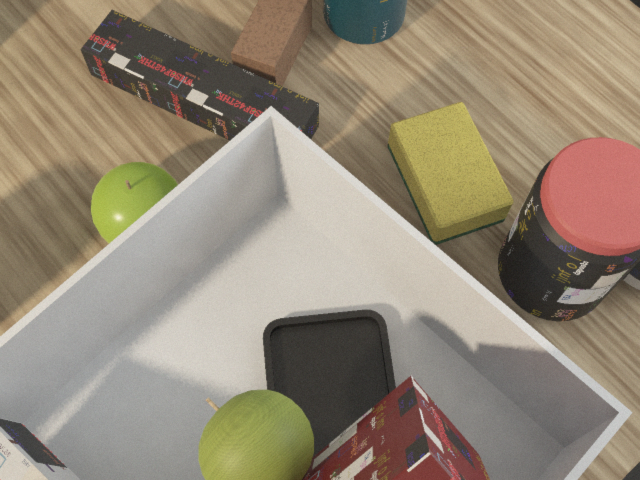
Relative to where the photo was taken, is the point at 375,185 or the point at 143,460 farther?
the point at 375,185

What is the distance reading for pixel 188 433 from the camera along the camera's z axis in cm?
59.5

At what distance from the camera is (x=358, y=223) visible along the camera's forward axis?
1.918 feet

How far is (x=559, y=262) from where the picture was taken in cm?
54.2

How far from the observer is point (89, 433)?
1.950 ft

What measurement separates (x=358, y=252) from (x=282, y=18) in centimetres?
21.2

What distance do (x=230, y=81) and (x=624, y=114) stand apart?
333 mm

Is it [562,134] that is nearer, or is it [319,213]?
[319,213]

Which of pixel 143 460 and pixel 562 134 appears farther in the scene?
pixel 562 134

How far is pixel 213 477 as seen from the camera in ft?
1.545

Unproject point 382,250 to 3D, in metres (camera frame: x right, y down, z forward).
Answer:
(0.044, 0.007, 0.587)

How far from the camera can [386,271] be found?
2.003 feet

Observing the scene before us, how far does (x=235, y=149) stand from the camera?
1.834 ft

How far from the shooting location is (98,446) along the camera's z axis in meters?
0.591

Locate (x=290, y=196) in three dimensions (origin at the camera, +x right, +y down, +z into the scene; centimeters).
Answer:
(-2.3, -3.4, 65.3)

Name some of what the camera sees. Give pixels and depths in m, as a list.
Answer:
- jar [575,231]: 0.511 m

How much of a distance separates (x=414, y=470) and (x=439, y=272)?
19.3 centimetres

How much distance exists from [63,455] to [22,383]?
0.224ft
